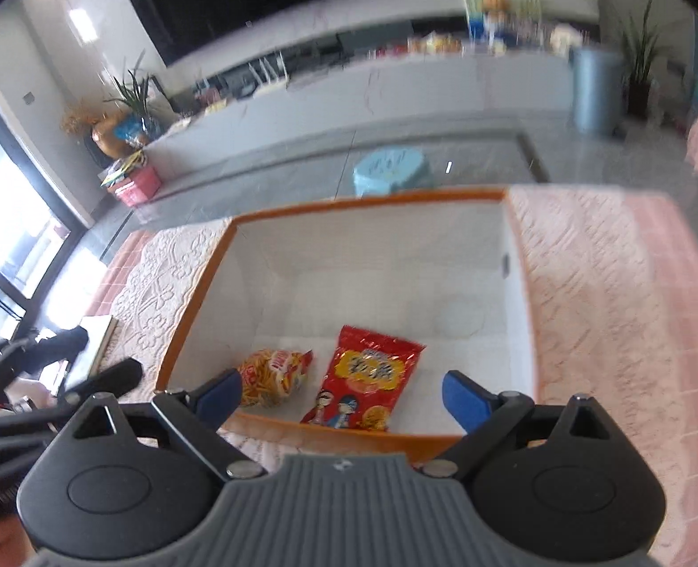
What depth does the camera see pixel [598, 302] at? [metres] 0.286
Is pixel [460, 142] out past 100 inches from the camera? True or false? False.
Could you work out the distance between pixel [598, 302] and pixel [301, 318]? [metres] 0.341
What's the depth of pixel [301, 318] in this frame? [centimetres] 38.4
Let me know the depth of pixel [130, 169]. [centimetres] 172.7
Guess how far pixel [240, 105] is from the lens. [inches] 58.7
